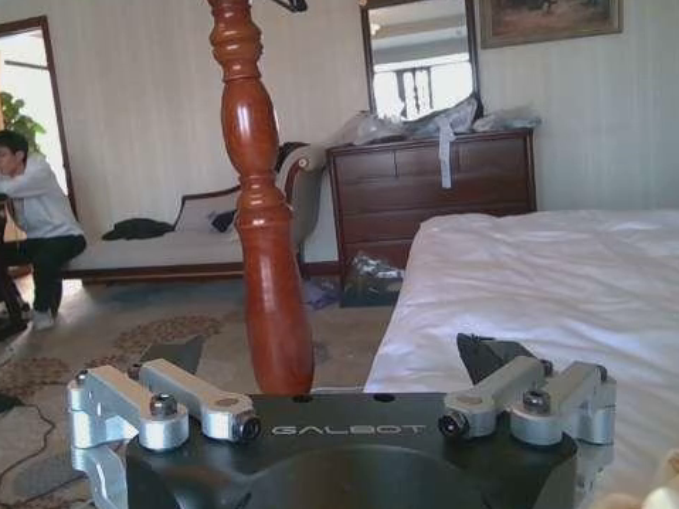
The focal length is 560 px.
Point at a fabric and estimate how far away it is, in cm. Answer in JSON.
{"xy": [41, 213], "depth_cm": 344.8}
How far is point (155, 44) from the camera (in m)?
4.088
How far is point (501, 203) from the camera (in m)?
3.196
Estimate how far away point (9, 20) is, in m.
4.364
